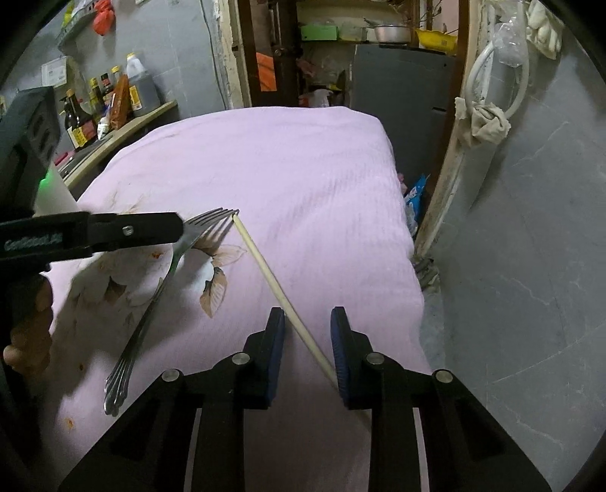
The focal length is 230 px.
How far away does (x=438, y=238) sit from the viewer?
0.862 metres

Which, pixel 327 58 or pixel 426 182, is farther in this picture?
pixel 327 58

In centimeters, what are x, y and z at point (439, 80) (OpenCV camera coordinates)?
(57.6, -74.5, 65.3)

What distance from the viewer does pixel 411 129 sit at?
0.877 meters

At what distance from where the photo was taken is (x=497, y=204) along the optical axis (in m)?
0.517

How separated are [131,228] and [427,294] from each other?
3.369 feet

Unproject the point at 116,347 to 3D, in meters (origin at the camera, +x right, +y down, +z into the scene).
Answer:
(-0.122, 0.060, 0.105)

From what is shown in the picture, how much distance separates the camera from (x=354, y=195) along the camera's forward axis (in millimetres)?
191

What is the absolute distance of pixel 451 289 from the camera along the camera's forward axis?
2.650ft

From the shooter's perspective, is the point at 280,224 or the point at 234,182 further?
the point at 234,182

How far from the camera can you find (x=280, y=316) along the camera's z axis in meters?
0.113

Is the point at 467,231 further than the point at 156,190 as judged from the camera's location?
Yes

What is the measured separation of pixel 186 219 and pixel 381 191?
0.567 feet

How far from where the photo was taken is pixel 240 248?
15.9 cm

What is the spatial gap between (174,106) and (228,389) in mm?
888

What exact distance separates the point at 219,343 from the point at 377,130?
31.2 cm

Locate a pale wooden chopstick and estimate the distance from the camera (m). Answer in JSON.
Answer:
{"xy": [272, 280], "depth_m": 0.142}

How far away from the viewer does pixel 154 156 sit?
26.1 cm
